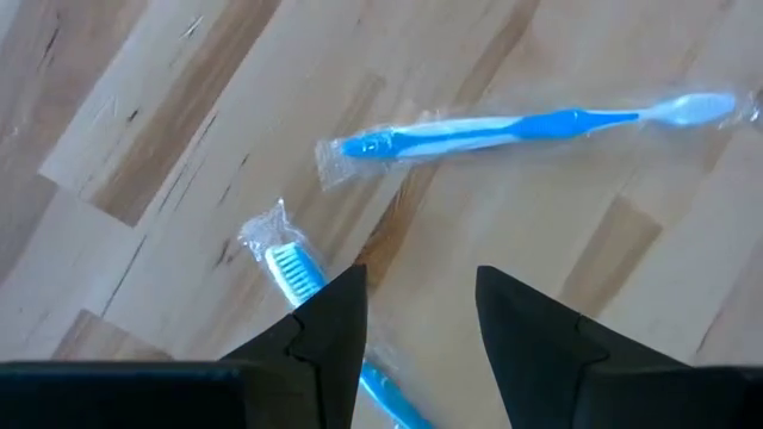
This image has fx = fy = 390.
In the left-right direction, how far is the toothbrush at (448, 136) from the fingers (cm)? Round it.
2 to the right
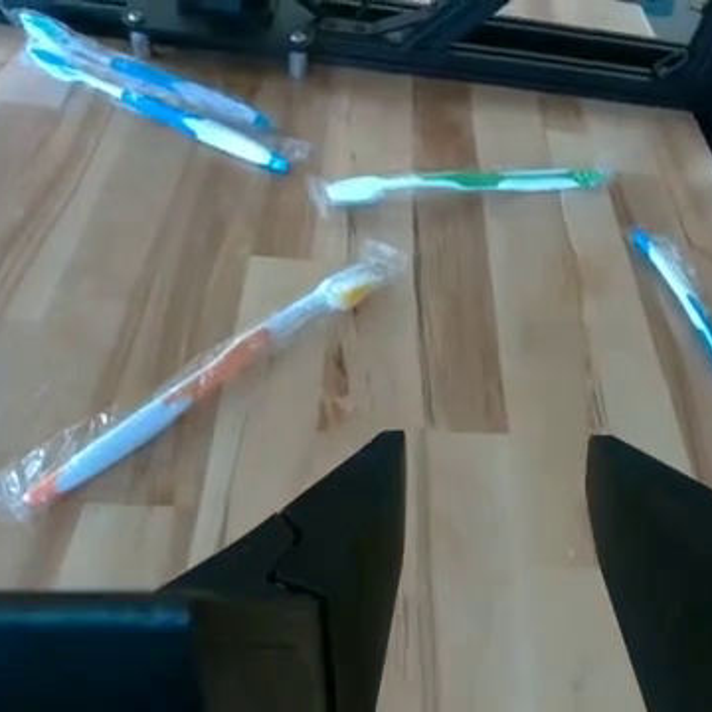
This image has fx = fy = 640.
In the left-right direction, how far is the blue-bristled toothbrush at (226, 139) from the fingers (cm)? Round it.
14 to the left
